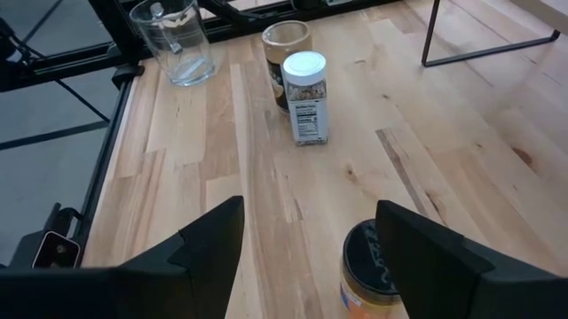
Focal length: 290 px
**Please identify whether the tan-lidded jar located at 287,36 or the white-lidded jar located at 304,63 is closer to the gripper's fingertips.**
white-lidded jar

**Is the black lid right or left of the gripper's fingertips from this viewpoint?**
right

**The black lid is staying where it is; to get the tan-lidded jar located at 287,36 there, must it go farther from the camera or closer to it?**
closer

